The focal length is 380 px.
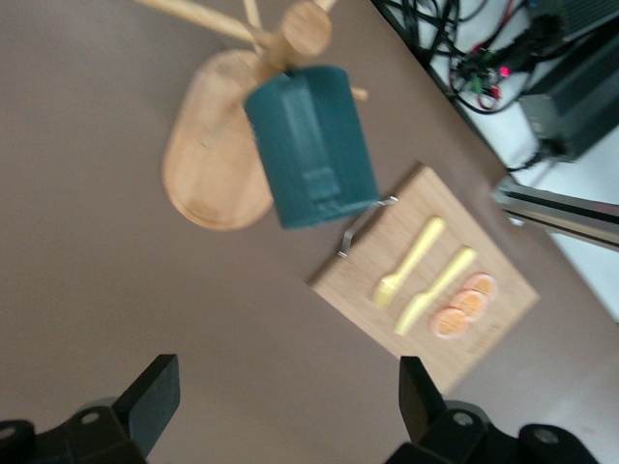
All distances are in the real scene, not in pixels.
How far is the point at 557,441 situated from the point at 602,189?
0.71 meters

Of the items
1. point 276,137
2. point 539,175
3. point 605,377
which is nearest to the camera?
point 276,137

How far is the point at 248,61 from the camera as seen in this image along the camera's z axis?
43.8cm

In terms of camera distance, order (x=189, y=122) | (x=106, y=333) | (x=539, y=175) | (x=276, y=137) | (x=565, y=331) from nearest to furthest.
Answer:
(x=276, y=137) → (x=189, y=122) → (x=106, y=333) → (x=539, y=175) → (x=565, y=331)

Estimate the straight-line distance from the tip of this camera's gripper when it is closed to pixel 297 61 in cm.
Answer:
16.5

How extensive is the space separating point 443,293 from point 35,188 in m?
0.57

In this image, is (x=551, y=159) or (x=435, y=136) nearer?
(x=435, y=136)

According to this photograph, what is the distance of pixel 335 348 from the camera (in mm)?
593

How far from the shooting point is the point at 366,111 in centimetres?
50.1

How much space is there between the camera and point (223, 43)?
436 millimetres

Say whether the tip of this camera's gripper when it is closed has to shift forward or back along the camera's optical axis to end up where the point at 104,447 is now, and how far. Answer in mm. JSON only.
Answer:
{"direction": "back", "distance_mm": 75}

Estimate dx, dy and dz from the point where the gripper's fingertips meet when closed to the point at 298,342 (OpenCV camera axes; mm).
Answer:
(-11, 101, 410)

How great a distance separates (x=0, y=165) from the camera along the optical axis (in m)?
0.42

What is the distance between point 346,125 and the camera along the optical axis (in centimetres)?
23.6

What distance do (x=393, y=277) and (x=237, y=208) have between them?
0.25m

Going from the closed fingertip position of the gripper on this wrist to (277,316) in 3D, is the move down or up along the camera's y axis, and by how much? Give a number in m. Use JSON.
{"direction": "down", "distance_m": 0.056}

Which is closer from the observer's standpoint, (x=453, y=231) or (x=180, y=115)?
(x=180, y=115)

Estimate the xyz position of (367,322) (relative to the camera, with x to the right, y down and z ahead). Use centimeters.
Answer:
(8.4, 13.2, 57.5)

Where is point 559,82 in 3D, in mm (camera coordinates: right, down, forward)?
(338, -211, 509)

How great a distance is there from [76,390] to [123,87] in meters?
0.40

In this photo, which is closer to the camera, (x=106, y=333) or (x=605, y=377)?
(x=106, y=333)

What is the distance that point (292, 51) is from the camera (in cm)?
19.3

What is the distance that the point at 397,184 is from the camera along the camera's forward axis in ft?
1.77

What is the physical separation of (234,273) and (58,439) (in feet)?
1.37

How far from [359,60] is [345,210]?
0.32 m

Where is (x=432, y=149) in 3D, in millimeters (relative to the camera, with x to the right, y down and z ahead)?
(173, -125, 539)

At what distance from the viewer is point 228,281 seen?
0.52 meters
